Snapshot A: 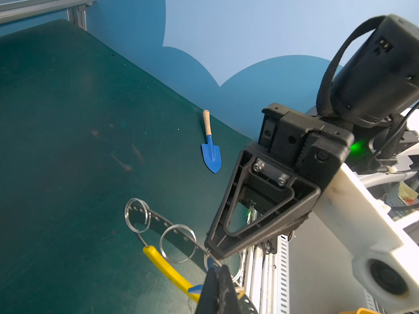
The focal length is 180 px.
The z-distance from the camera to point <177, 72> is 62.5 centimetres.
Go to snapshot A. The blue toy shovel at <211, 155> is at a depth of 54.0 centimetres.
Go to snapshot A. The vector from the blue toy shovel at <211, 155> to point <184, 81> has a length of 27.5 centimetres.
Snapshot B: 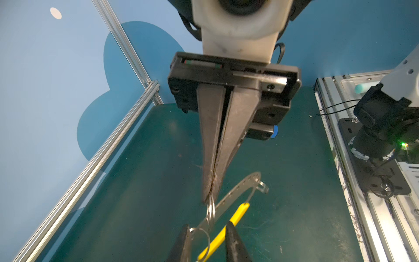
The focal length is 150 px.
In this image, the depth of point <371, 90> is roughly 27.7 centimetres.
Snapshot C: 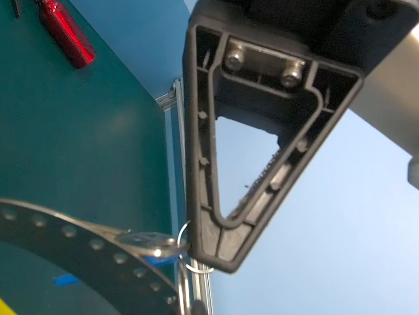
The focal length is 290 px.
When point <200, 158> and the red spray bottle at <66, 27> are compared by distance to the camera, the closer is point <200, 158>.
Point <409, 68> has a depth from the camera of 12.4 centimetres.
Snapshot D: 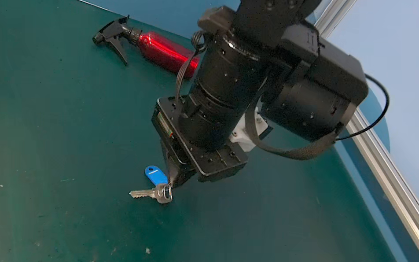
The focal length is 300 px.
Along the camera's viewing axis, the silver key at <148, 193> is 38.0 centimetres out.
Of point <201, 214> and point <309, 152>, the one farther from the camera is point <201, 214>.
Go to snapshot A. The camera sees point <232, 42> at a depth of 53.4 centimetres.
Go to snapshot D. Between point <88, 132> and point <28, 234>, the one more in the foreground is point <28, 234>.
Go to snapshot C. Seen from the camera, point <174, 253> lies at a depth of 10.6 centimetres.
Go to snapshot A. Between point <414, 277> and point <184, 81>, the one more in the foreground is point <414, 277>.
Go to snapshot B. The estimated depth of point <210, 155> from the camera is 10.0 centimetres.
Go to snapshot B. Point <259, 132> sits 13.8 centimetres from the camera.
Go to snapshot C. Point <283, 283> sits 58.3 centimetres from the camera.
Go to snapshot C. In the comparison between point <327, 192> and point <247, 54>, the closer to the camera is point <247, 54>.
